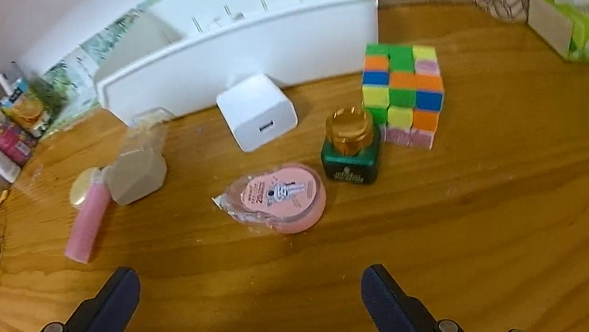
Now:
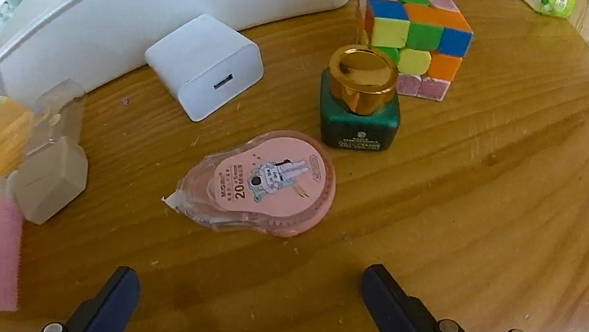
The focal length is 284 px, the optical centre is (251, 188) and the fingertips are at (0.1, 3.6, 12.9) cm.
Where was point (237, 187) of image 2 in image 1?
[258, 196]
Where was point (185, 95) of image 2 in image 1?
[238, 133]
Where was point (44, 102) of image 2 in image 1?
[138, 121]
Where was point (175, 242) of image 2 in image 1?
[215, 228]
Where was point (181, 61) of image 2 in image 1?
[238, 108]
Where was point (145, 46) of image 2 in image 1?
[217, 92]
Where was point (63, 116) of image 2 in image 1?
[153, 133]
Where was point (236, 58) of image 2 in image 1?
[275, 110]
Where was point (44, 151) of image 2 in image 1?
[135, 155]
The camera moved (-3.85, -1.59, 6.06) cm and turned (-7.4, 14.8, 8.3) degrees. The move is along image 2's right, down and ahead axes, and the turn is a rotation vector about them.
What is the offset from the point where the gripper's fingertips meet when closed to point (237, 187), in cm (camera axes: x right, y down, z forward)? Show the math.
Match in image 1: (258, 196)
Lens distortion: small
Corrected for the turn = (258, 196) rotated by (7.4, -14.8, -8.3) degrees = (182, 163)
Parallax in x = 182 - 237 = -55 px
Pixels from centre = 182 - 251 = -69 px
Depth = (focal length · move right - pixels from centre · move ahead) / parallax = (284 · (-3.85) - (-69) · 6.06) / (-55) = (-1093.4 - (-418.14)) / (-55) = -675.26 / (-55) = 12.3 cm
Right of the camera = (x - centre x) · depth / focal length = (237 - 251) · 12.3 / 284 = -0.6 cm
Down from the camera = (y - centre y) · depth / focal length = (187 - 188) · 12.3 / 284 = 0.0 cm
Offset = (right, down, depth) - fingertips = (-0.6, 0.0, 12.3) - (0.1, 3.6, 12.9) = (-0.7, -3.6, -0.6) cm
Between the fingers? no
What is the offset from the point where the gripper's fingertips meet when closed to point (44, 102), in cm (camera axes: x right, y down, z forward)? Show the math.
Match in image 1: (138, 121)
Lens distortion: too large to triangulate
Depth ≈ 17.1 cm
Right of the camera ≈ -16.3 cm
Down from the camera ≈ -6.7 cm
Offset = (right, down, depth) - fingertips = (-16.3, -6.7, 17.1) - (0.1, 3.6, 12.9) = (-16.4, -10.3, 4.2) cm
Between the fingers? no
